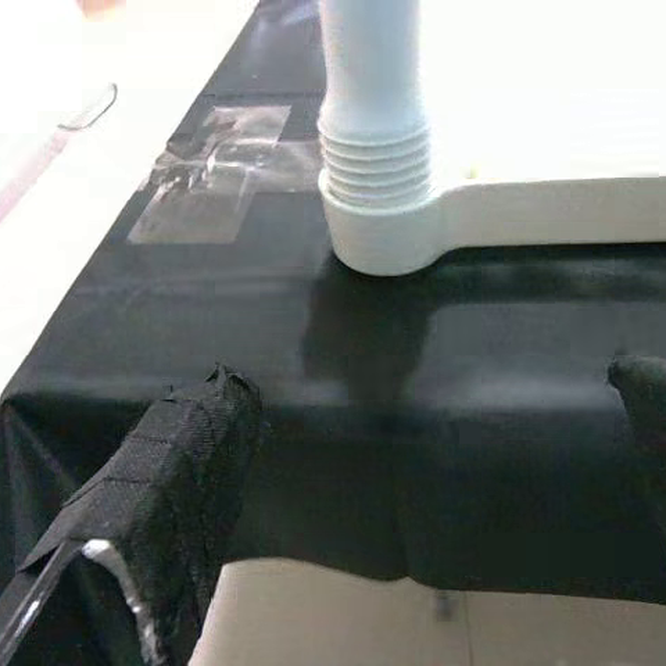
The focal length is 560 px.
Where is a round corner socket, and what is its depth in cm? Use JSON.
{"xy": [379, 242], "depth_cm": 21.2}
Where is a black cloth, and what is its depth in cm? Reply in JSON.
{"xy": [450, 450], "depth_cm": 17.9}
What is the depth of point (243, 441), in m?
0.091
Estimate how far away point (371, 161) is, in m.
0.194
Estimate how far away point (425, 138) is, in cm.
19.5
